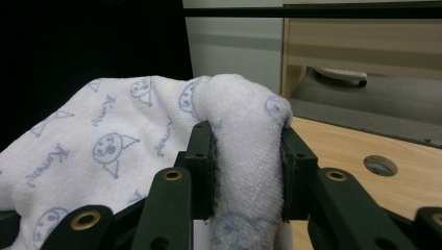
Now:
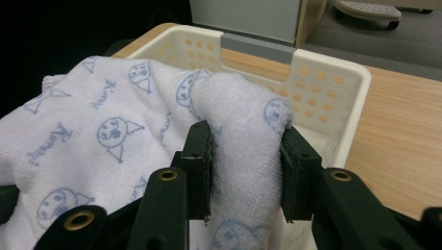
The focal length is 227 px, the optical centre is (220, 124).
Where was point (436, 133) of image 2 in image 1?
[324, 153]
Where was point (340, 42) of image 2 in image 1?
[319, 97]
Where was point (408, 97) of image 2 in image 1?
[315, 134]
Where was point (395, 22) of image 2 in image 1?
[363, 81]
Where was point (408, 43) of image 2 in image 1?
[375, 97]
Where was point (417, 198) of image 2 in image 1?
hidden
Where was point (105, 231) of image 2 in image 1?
on the gripper
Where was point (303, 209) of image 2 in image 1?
on the gripper
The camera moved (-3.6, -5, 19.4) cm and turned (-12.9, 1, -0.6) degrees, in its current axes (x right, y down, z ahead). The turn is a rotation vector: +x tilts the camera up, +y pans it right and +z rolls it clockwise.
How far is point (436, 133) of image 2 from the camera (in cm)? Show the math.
Same point in image 1: (324, 153)
Lens distortion: small
Without the rotation = (324, 153) rotated by (12.9, -1, 0.6) degrees = (319, 103)
Shift in x = 319 - 436 = -117 px
Pixels from centre = 319 - 220 = 99 px
Depth = (focal length * move right - pixels from centre * move ahead) / shift = (227 * (-3.6) - 99 * 19.4) / (-117) = (-817.2 - 1920.6) / (-117) = -2737.8 / (-117) = 23.4 cm
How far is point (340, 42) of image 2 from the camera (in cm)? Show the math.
Same point in image 1: (319, 97)
Lens distortion: small
Without the rotation = (319, 97) rotated by (12.9, -1, 0.6) degrees = (320, 44)
Shift in x = 320 - 340 = -20 px
Pixels from centre = 320 - 220 = 100 px
Depth = (focal length * move right - pixels from centre * move ahead) / shift = (227 * (-3.6) - 100 * 19.4) / (-20) = (-817.2 - 1940) / (-20) = -2757.2 / (-20) = 137.9 cm
